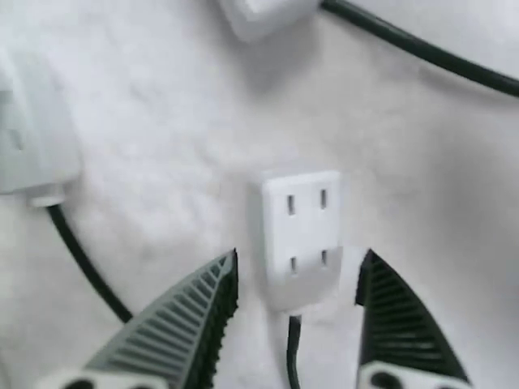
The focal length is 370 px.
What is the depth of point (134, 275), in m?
0.154
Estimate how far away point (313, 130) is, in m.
0.130
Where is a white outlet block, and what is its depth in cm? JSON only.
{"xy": [294, 203], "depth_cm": 12.6}
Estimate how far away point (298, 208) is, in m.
0.127
